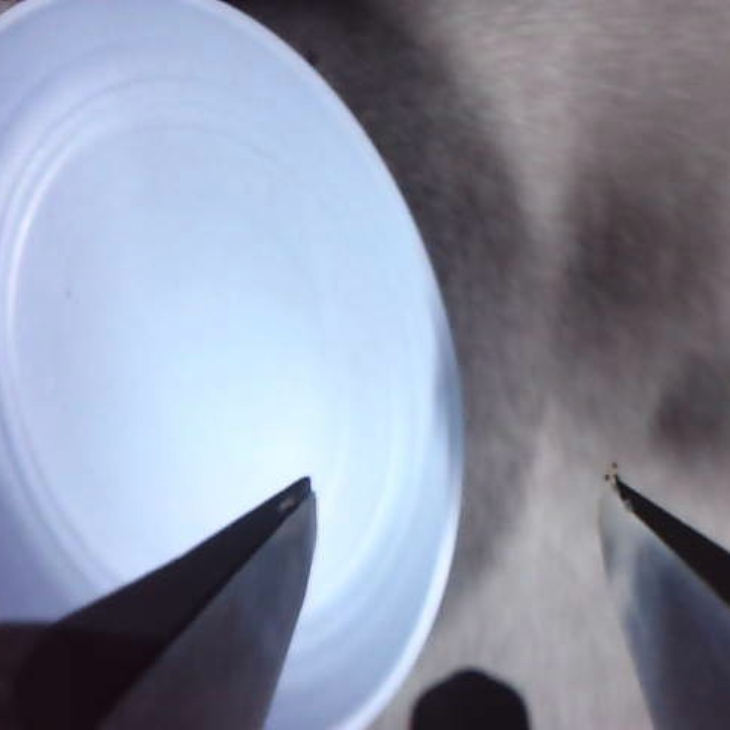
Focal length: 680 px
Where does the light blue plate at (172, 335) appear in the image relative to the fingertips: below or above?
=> Above.
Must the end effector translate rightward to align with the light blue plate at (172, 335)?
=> No.
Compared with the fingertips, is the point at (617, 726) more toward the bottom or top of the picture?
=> Bottom.
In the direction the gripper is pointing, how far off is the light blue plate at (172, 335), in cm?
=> 6.8 cm.
